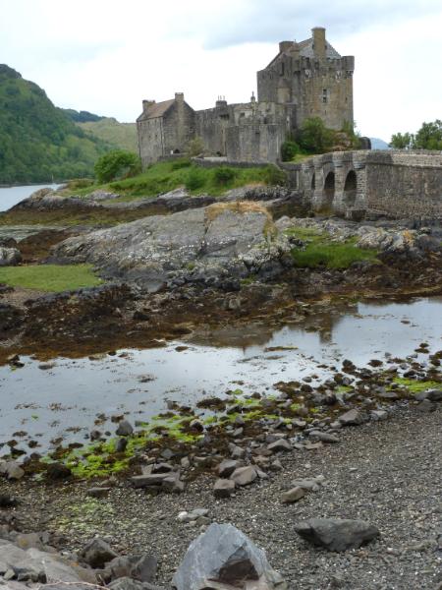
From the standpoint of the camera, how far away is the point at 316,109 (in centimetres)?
6462

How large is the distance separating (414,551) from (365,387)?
891 centimetres

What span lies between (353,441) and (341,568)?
5601 mm

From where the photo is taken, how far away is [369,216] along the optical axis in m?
47.7

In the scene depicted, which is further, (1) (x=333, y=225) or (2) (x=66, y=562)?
(1) (x=333, y=225)

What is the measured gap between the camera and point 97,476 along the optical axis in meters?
14.4

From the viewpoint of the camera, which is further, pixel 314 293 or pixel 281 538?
pixel 314 293

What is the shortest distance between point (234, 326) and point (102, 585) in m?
16.7

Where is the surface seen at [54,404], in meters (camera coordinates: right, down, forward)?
(-4.23, 2.78, 18.69)

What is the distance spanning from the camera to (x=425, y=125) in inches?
2544

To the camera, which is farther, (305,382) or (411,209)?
(411,209)

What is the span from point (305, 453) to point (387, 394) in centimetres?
391

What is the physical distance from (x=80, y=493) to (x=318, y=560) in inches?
213

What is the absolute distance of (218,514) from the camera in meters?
12.1

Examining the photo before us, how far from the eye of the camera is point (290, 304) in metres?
28.6

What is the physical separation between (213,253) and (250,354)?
12597 mm

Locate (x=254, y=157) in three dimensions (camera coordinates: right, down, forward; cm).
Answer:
(293, -1184, 6353)

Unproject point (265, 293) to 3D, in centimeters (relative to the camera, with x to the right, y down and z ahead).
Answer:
(182, -6, 2988)

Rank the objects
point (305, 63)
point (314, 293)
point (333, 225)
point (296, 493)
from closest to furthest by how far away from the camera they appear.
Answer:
point (296, 493)
point (314, 293)
point (333, 225)
point (305, 63)

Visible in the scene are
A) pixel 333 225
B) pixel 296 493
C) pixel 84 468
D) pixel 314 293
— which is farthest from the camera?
pixel 333 225

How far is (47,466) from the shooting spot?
48.8ft

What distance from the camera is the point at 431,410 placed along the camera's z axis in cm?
1664

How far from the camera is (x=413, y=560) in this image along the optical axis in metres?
9.55
